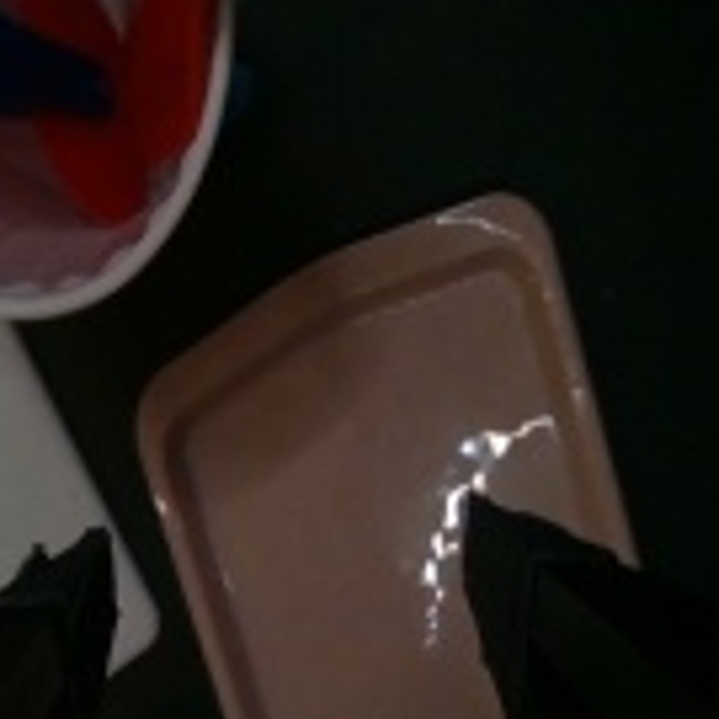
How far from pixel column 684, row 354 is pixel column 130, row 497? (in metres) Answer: 0.20 metres
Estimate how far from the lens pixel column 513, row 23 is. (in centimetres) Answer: 29 centimetres
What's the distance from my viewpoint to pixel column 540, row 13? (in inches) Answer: 11 inches
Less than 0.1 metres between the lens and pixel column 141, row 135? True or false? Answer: false
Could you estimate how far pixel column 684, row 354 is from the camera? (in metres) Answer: 0.30 metres
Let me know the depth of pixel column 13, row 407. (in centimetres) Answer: 29 centimetres
